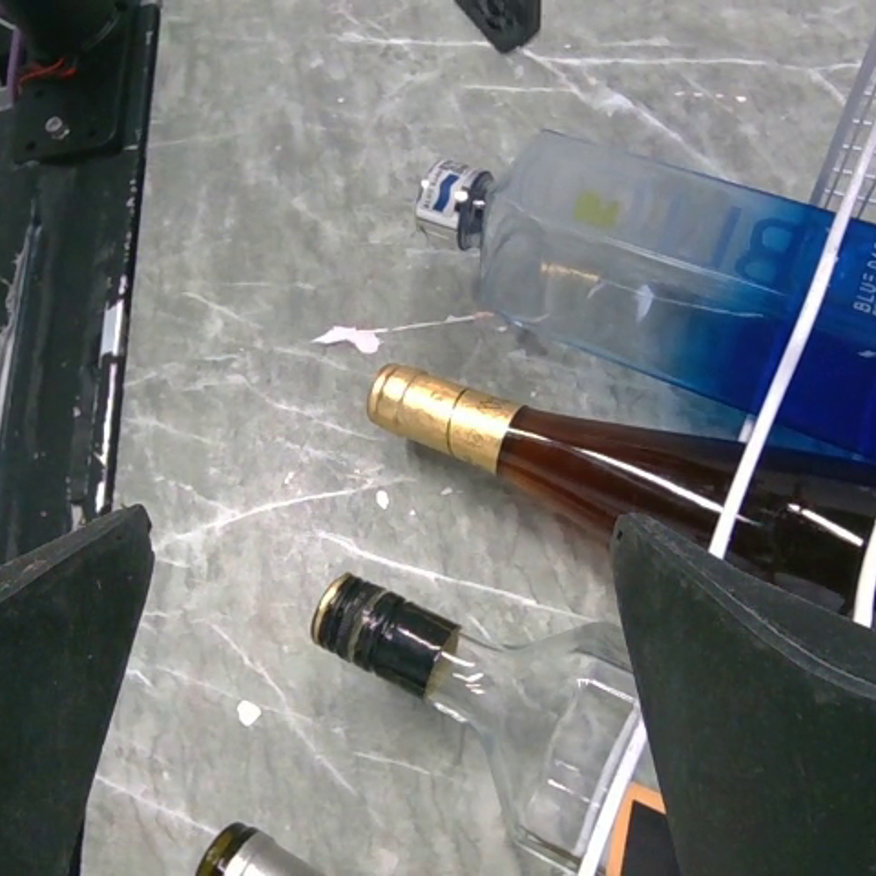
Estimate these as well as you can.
Considering only the image's vertical axis, the way the racked blue bottle lies from the gold cap near (427, 409) is up.
Compared with the gold cap near (427, 409), the jaws are further to the left in the image.
Increasing the gripper's distance from the racked blue bottle requires a lateral move to the left.
